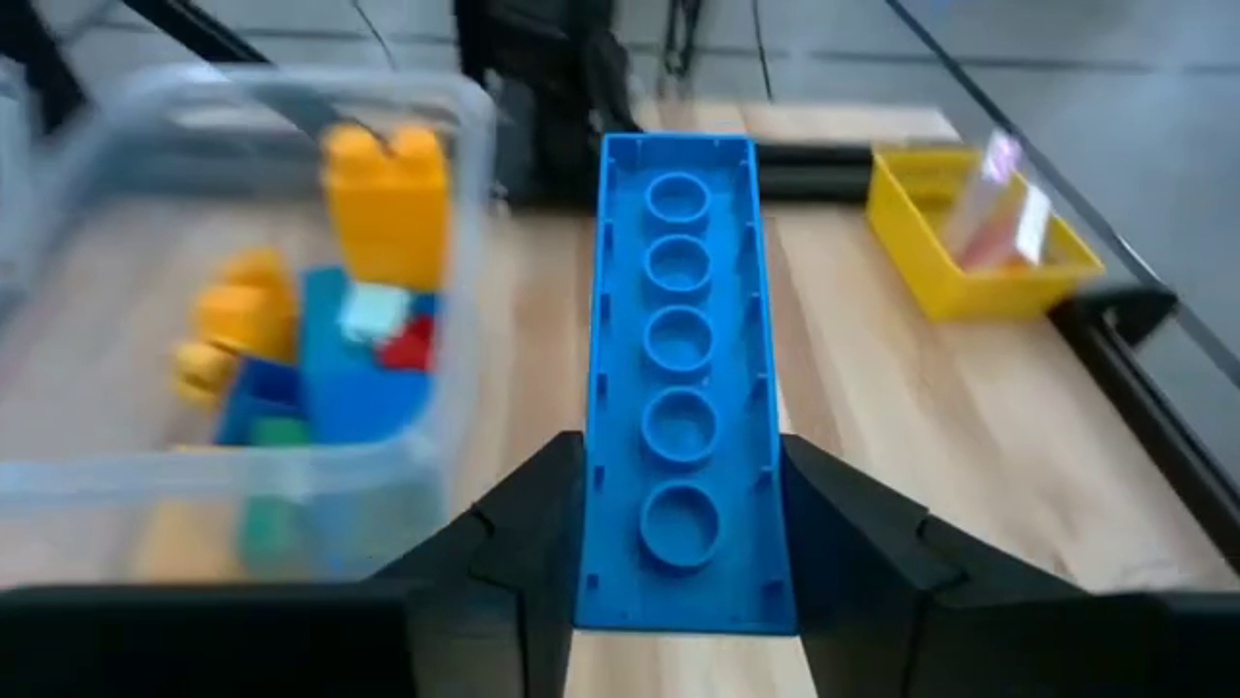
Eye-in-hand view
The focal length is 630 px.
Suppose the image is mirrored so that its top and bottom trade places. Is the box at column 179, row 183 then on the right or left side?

left

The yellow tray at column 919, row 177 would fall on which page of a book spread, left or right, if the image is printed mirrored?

left

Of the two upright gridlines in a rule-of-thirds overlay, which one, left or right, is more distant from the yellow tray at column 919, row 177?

left

